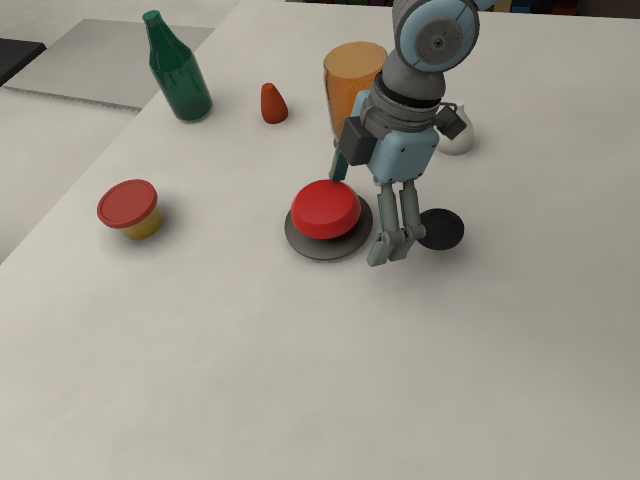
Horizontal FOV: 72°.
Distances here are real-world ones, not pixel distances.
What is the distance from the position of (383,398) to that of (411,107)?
27.9 centimetres

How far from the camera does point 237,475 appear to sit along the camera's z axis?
16.32 inches

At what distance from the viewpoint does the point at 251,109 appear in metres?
0.746

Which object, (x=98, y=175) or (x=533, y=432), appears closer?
(x=533, y=432)

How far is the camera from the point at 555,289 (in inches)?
18.74

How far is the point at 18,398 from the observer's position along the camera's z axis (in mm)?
495

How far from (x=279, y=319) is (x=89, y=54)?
112.5 centimetres

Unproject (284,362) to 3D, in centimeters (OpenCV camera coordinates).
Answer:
(-3.8, 13.2, 47.3)

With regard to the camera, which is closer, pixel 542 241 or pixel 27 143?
pixel 542 241

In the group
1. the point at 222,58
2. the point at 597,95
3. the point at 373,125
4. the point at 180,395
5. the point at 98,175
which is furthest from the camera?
the point at 222,58

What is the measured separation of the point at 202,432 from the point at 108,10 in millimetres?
1467

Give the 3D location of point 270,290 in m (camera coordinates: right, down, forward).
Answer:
(-0.060, 0.061, 0.529)

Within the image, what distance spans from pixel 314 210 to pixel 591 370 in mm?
330

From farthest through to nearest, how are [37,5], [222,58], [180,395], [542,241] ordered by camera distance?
[37,5]
[222,58]
[542,241]
[180,395]

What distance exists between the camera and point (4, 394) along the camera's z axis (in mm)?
501

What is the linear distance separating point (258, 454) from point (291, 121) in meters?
0.493

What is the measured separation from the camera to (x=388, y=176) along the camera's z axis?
40.9 centimetres

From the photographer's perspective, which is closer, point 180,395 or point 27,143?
point 180,395

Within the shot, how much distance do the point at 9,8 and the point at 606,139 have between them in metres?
1.897

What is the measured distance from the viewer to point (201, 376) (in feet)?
1.568

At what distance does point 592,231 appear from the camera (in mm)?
511

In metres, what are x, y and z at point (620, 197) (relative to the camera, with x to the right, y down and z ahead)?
(0.366, -0.052, 0.533)

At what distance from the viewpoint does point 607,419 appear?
396 mm
